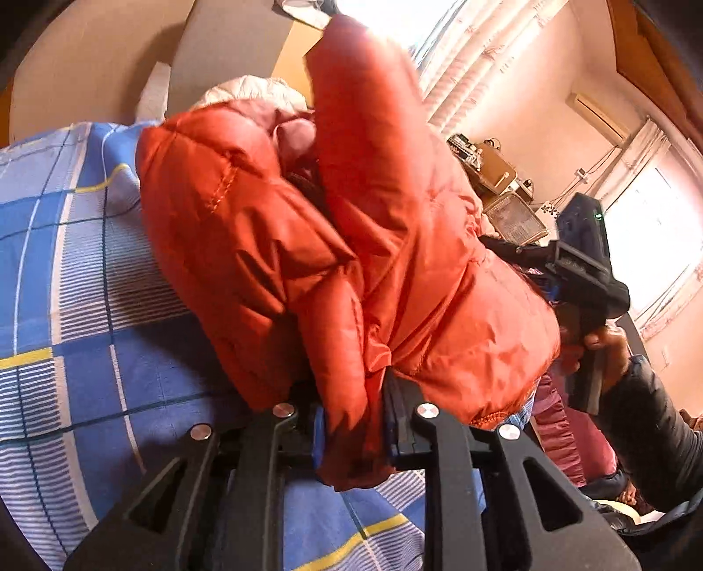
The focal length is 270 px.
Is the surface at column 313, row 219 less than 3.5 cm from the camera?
Nope.
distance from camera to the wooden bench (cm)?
This image doesn't seem to have a wooden bench in it.
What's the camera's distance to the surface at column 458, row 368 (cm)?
Maybe 9.4 cm.
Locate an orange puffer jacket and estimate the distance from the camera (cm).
column 351, row 246, 8.6 cm
